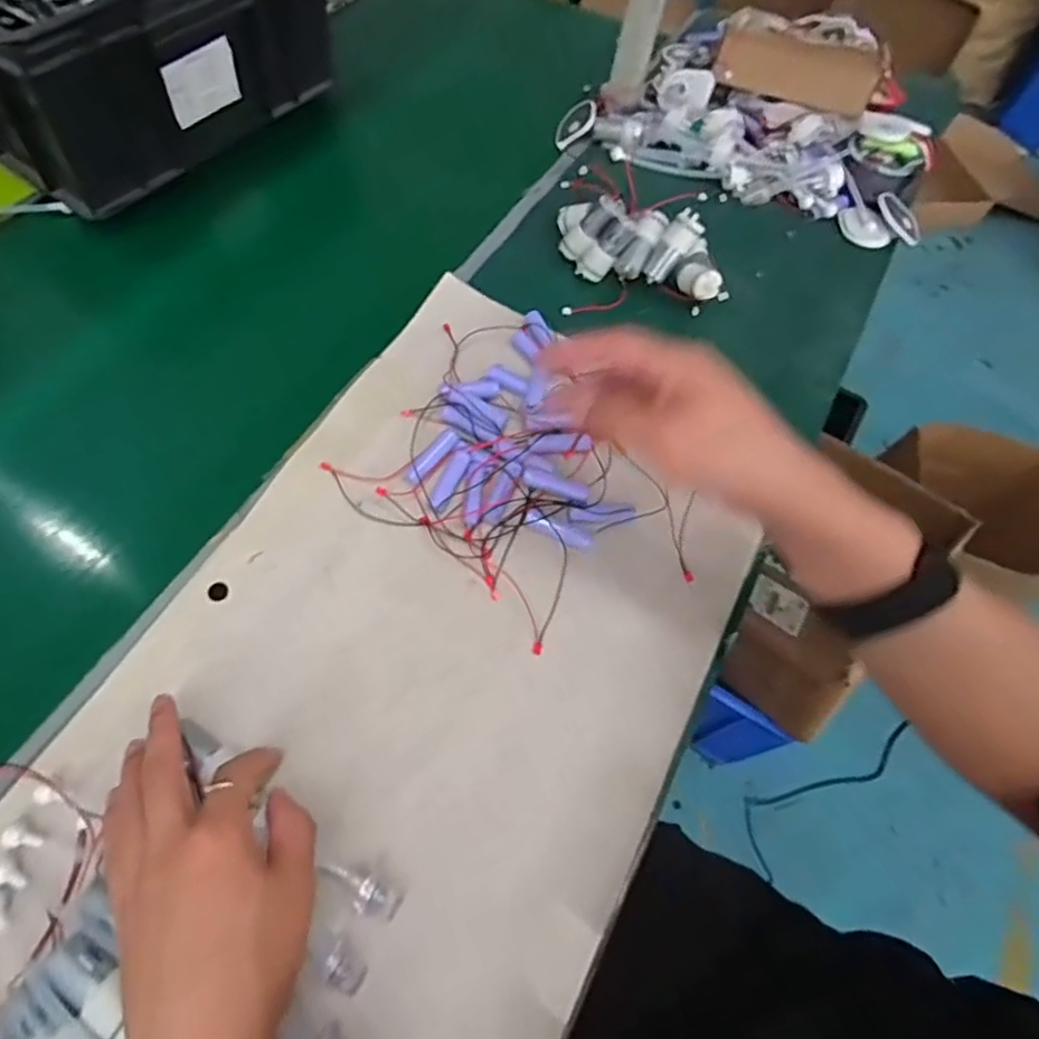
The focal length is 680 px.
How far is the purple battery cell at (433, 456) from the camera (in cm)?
51.2
